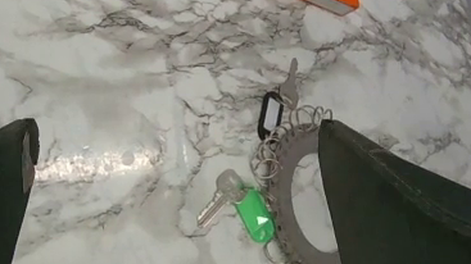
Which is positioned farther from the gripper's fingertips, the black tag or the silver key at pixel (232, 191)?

black tag

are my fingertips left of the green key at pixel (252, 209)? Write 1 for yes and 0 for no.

1

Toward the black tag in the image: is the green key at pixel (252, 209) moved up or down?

up

